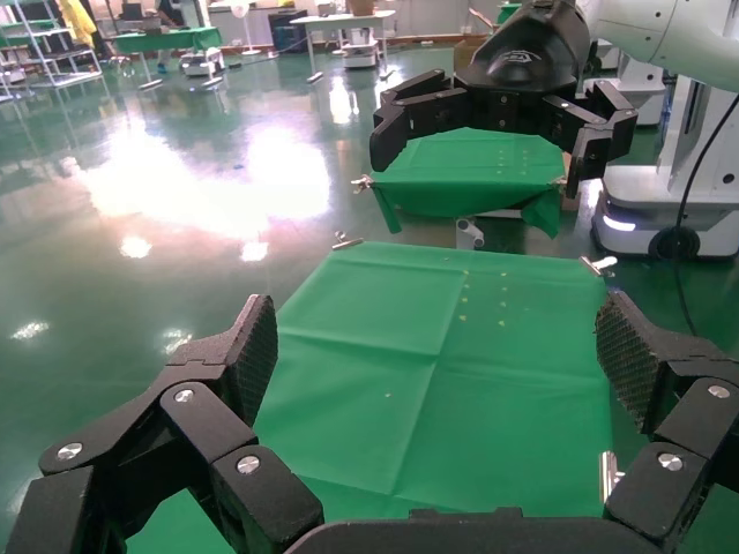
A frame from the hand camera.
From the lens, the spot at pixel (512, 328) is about 0.889m away.
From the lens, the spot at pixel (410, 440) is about 0.683m away.
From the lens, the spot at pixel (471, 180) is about 1.665m away.
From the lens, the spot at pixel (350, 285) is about 1.045m away.
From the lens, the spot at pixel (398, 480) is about 0.631m away.
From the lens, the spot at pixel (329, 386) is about 0.781m away.
